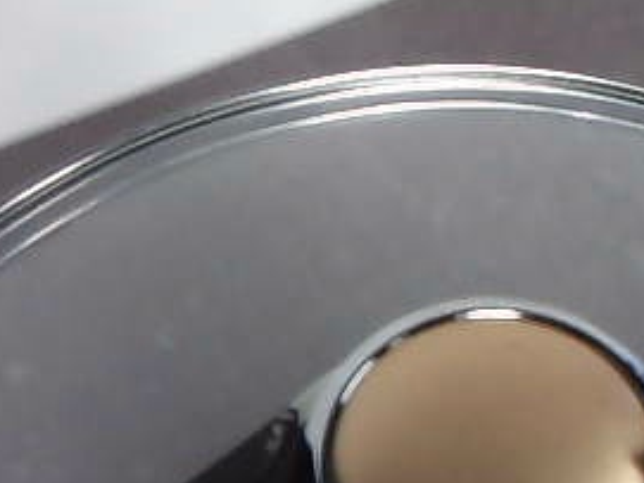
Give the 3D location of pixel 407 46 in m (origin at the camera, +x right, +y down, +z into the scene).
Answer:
(0.065, -0.150, 0.829)

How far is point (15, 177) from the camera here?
0.774m

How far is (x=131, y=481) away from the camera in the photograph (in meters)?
0.524

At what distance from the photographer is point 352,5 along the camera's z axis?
85.8 centimetres

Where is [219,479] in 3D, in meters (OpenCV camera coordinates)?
(-0.010, 0.024, 0.112)

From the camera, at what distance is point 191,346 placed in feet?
1.654

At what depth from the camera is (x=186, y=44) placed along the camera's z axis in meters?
0.808

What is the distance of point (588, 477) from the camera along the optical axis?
0.107 m

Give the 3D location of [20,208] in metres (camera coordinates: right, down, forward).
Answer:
(-0.058, -0.007, 0.223)

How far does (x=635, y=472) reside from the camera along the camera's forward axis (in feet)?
0.350

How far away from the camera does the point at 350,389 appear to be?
0.118 metres

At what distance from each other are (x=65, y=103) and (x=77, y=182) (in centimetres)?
58.4

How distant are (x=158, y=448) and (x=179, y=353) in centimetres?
4.7

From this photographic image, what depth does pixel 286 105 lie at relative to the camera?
242mm
